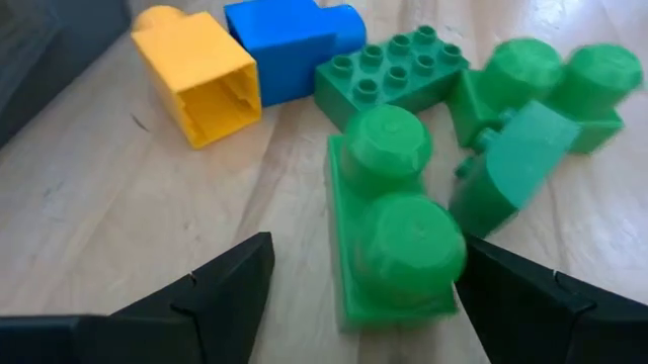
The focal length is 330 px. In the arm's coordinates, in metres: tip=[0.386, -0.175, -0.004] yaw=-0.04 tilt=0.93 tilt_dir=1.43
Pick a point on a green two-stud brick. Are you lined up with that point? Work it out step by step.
Green two-stud brick: at (394, 216)
Going straight down, the gripper lands at: (357, 242)
Gap right in the image ~ 0.001 m
Gap up in the image ~ -0.007 m, after correcting for the viewing angle (in raw pixels, the point is above the landing spot)
Image right, in the arm's axes = (cos(yaw), sin(yaw)) = (cos(-0.04), sin(-0.04)) = (0.999, -0.040)
Image up, in the arm's axes = (-sin(yaw), cos(yaw)) = (0.040, 0.999)
Move = gap right * image right + gap up * image up = 0.001 * (0.999, -0.040) + (-0.007) * (0.040, 0.999) = (0.001, -0.007) m
Target = tip + move = (0.386, -0.175) + (0.001, -0.007) = (0.387, -0.182) m
Length of the move = sqrt(0.001**2 + (-0.007)**2) = 0.007 m
Lined up (within 0.02 m)? 0.007 < 0.02, so yes
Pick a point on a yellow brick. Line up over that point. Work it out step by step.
Yellow brick: at (197, 71)
Going straight down, the gripper lands at: (357, 242)
Gap right in the image ~ -0.057 m
Gap up in the image ~ 0.049 m
Image right, in the arm's axes = (cos(yaw), sin(yaw)) = (cos(-0.04), sin(-0.04)) = (0.999, -0.040)
Image up, in the arm's axes = (-sin(yaw), cos(yaw)) = (0.040, 0.999)
Move = gap right * image right + gap up * image up = -0.057 * (0.999, -0.040) + 0.049 * (0.040, 0.999) = (-0.055, 0.051) m
Target = tip + move = (0.386, -0.175) + (-0.055, 0.051) = (0.331, -0.124) m
Length of the move = sqrt((-0.055)**2 + 0.051**2) = 0.075 m
Lined up before moving (within 0.02 m)? 0.075 >= 0.02, so no
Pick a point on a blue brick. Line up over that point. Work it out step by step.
Blue brick: at (295, 35)
Going straight down, the gripper lands at: (357, 242)
Gap right in the image ~ -0.026 m
Gap up in the image ~ 0.072 m
Image right, in the arm's axes = (cos(yaw), sin(yaw)) = (cos(-0.04), sin(-0.04)) = (0.999, -0.040)
Image up, in the arm's axes = (-sin(yaw), cos(yaw)) = (0.040, 0.999)
Move = gap right * image right + gap up * image up = -0.026 * (0.999, -0.040) + 0.072 * (0.040, 0.999) = (-0.023, 0.073) m
Target = tip + move = (0.386, -0.175) + (-0.023, 0.073) = (0.363, -0.102) m
Length of the move = sqrt((-0.023)**2 + 0.073**2) = 0.077 m
Lined up before moving (within 0.02 m)? 0.077 >= 0.02, so no
